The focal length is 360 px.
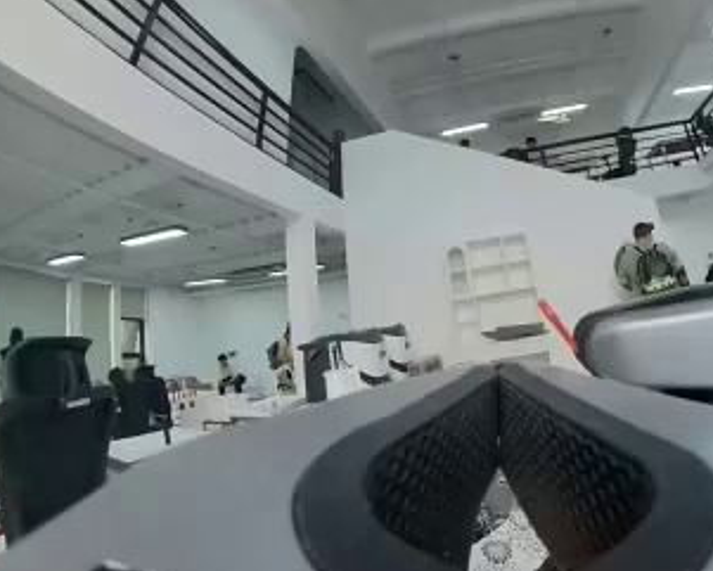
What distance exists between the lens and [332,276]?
6.217m

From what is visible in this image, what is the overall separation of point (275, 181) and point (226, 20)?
168.6 centimetres

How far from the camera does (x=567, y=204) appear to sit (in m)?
3.405

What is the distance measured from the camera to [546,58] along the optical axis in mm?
4623

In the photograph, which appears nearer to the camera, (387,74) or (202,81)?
(202,81)

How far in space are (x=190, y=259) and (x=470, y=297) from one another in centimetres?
418.5

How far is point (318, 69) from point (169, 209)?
2893 mm

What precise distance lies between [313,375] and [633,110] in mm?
7392

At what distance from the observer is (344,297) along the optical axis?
239.98 inches

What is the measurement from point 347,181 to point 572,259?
2912mm

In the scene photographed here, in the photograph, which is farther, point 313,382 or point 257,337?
point 257,337

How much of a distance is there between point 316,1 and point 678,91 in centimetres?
690.7

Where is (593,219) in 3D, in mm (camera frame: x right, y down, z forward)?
(2557, -660, 3280)

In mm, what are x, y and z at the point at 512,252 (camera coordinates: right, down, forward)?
(1663, -323, 3620)

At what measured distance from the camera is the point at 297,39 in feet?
13.499

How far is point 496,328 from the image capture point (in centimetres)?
347.3

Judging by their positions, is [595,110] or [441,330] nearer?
[441,330]

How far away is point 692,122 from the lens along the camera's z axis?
3532 millimetres

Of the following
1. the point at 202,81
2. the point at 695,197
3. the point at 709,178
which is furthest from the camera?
the point at 695,197

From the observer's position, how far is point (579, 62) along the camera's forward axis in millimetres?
4529

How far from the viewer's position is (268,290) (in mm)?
6267

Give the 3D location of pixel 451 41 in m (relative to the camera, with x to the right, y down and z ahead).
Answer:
(1.248, -3.809, 4.651)

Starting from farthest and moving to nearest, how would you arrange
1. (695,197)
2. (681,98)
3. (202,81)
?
(681,98) > (695,197) > (202,81)
